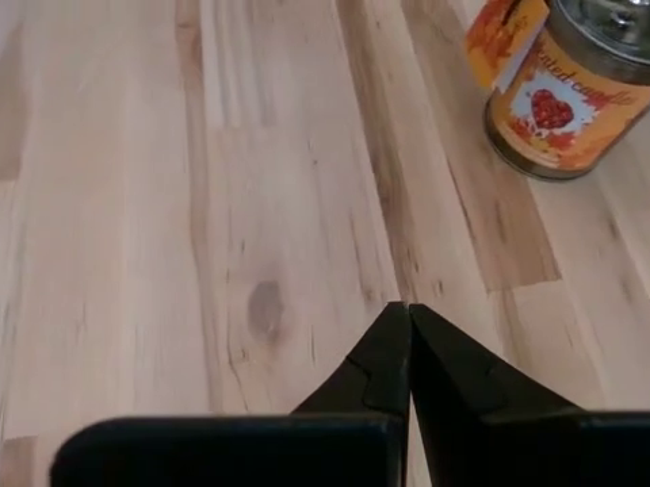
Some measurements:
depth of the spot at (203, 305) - 21.5 cm
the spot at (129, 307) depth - 21.5 cm
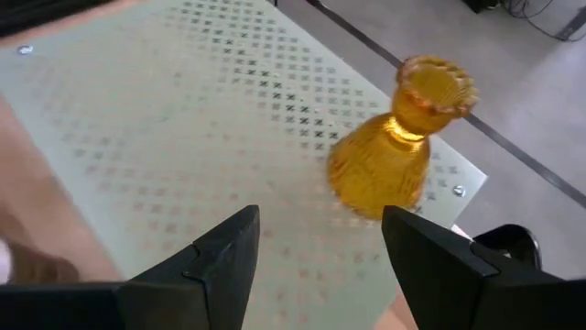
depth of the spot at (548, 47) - 201.1 cm
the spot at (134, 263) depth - 16.1 cm
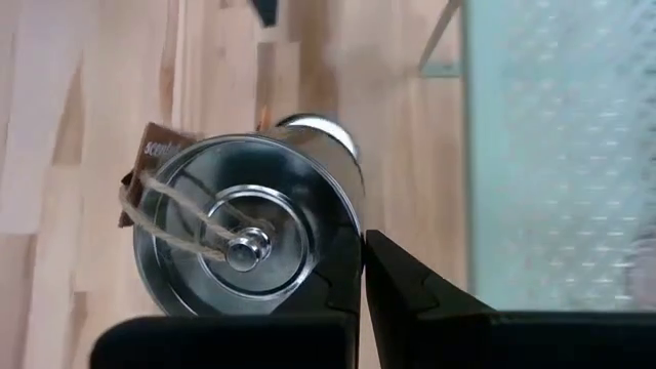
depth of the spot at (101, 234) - 33.2 cm
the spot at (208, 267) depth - 11.3 cm
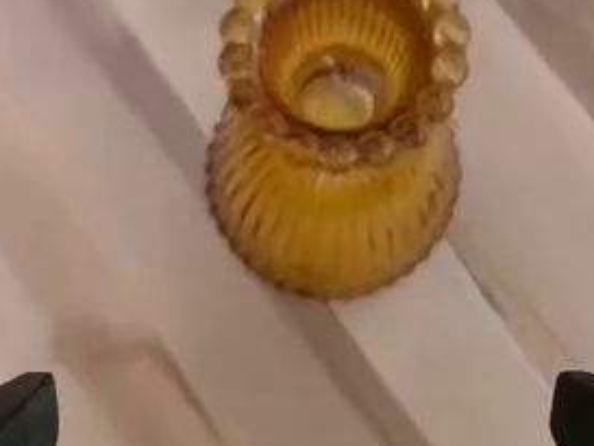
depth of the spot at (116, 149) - 20.3 cm
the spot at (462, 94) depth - 20.1 cm
